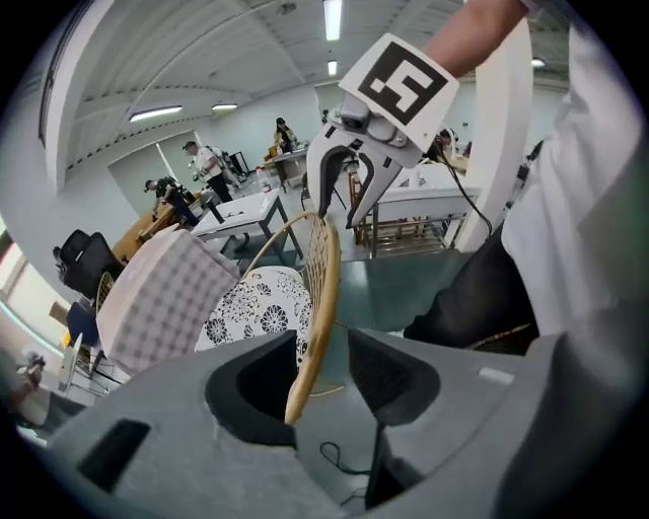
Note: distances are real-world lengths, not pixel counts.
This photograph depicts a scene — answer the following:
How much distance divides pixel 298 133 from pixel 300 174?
298.4cm

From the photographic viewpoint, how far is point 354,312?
83.7 cm

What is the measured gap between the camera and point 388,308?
2.644 ft

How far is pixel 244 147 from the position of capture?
4.602m

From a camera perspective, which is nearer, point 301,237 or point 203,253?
point 203,253

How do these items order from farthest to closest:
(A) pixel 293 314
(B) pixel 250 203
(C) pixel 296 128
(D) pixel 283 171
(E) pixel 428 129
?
(C) pixel 296 128, (D) pixel 283 171, (B) pixel 250 203, (A) pixel 293 314, (E) pixel 428 129

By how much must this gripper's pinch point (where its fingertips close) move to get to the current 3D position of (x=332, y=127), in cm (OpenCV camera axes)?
(0.0, -19.2, 2.5)

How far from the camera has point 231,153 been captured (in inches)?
184.55

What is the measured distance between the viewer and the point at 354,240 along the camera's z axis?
1.683 meters

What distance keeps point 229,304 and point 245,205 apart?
0.916 m

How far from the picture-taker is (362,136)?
12.9cm

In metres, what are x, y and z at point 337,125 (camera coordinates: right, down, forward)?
(0.013, -0.136, 0.129)

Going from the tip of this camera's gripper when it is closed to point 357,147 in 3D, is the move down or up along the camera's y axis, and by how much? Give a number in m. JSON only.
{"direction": "up", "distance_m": 0.172}

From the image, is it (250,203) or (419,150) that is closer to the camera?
(419,150)

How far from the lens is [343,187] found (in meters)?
2.784

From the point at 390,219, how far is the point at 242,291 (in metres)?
0.827

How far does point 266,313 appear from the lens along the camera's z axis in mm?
423

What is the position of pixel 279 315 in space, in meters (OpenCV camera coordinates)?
(-0.127, 0.168, 0.405)

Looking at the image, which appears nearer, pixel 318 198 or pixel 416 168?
pixel 318 198

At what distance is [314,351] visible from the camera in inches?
3.98

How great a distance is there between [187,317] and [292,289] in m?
0.563

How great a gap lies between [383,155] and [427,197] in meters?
0.786

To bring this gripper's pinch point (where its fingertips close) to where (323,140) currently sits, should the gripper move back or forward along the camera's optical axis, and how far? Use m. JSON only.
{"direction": "forward", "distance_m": 0.035}

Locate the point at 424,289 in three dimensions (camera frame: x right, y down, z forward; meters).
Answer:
(0.612, 0.204, 0.829)

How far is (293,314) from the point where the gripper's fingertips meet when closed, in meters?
0.311

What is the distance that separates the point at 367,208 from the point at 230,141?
22.531ft

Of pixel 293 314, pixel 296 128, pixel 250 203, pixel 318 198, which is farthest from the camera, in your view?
pixel 296 128
